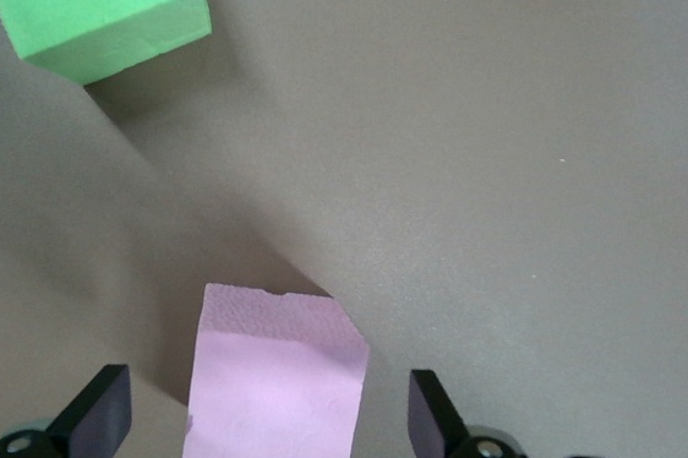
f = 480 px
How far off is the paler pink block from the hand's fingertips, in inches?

0.6

